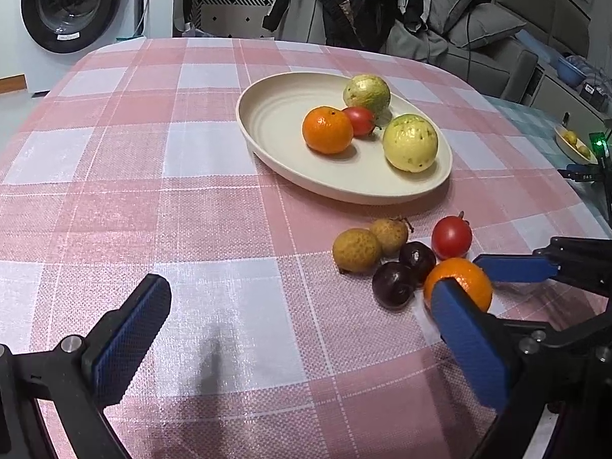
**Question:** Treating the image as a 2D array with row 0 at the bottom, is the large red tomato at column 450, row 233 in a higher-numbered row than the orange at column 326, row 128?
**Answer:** no

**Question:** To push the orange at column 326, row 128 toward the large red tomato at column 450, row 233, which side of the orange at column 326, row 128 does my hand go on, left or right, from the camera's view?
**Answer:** left

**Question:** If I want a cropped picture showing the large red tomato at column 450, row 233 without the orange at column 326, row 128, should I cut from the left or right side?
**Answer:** left

